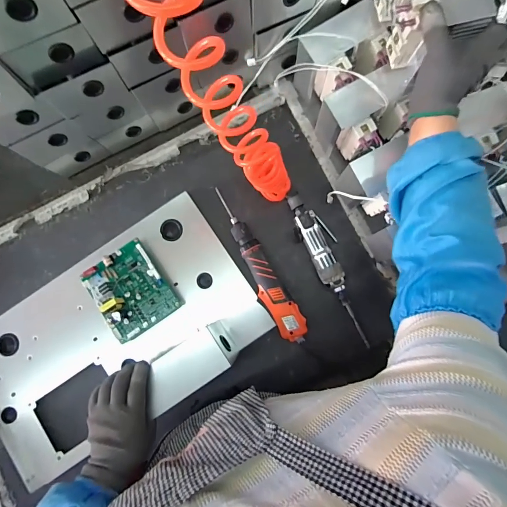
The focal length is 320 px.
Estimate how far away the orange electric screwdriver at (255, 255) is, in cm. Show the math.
Opposite edges: (215, 188), (304, 337)
Physical size across the line of sight ≈ 31.6 cm
Apparent size = √((304 - 215)² + (337 - 188)²) = 174 px
Distance = focal length × physical size / apparent size = 320 × 31.6 / 174 = 58.1 cm
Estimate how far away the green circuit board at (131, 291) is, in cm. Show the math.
Opposite edges: (105, 255), (153, 325)
Physical size across the line of sight ≈ 14.9 cm
Apparent size = √((153 - 105)² + (325 - 255)²) = 85 px
Distance = focal length × physical size / apparent size = 320 × 14.9 / 85 = 56.1 cm
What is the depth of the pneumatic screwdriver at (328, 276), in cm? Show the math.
Opposite edges: (287, 196), (369, 346)
Physical size across the line of sight ≈ 30.8 cm
Apparent size = √((369 - 287)² + (346 - 196)²) = 171 px
Distance = focal length × physical size / apparent size = 320 × 30.8 / 171 = 57.6 cm
